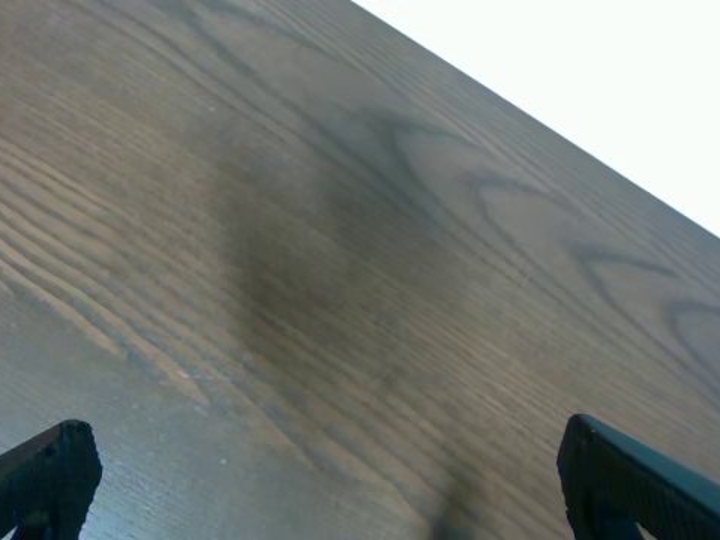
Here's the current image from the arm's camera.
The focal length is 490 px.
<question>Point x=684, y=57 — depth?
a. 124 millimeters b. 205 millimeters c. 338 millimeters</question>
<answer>c. 338 millimeters</answer>
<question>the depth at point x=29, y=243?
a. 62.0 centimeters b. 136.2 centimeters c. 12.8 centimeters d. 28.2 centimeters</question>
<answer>d. 28.2 centimeters</answer>
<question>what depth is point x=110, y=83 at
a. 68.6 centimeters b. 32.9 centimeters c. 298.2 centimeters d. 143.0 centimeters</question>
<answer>b. 32.9 centimeters</answer>
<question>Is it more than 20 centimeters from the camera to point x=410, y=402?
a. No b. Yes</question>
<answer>b. Yes</answer>
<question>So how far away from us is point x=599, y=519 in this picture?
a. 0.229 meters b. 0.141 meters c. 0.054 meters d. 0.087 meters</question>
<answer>d. 0.087 meters</answer>
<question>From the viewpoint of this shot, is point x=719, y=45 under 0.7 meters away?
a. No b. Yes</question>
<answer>b. Yes</answer>
